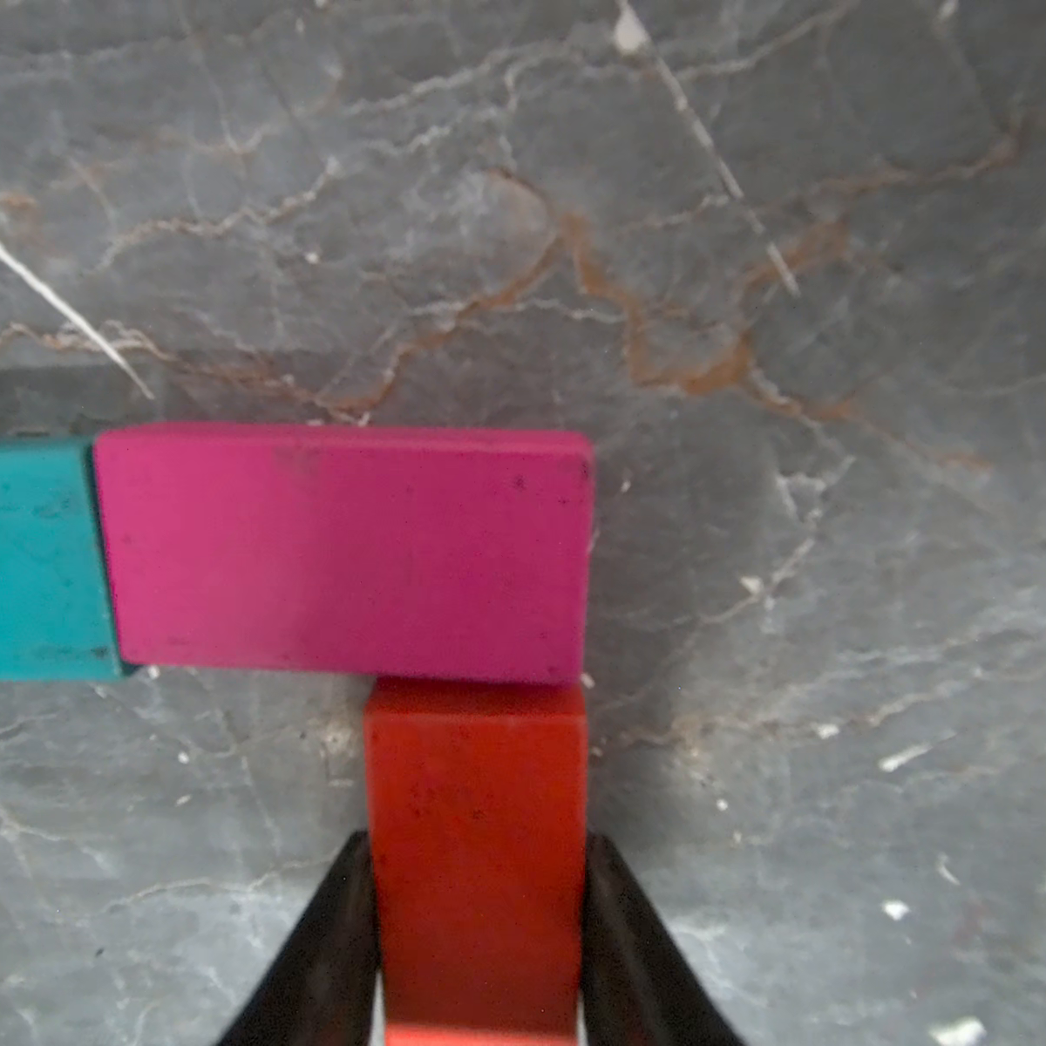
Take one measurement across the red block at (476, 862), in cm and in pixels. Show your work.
Actual size ≈ 2.8 cm
Edges: (374, 862), (583, 862)
Size in the image = 583 - 374 = 209 px
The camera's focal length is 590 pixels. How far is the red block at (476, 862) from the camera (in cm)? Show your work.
Depth = focal length · actual size / size in the image = 590 · 2.8 / 209 = 7.9 cm
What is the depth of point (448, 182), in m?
0.08
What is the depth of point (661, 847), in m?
0.10
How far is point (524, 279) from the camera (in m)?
0.08
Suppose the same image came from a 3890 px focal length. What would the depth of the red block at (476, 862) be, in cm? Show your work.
Depth = focal length · actual size / size in the image = 3890 · 2.8 / 209 = 52.1 cm
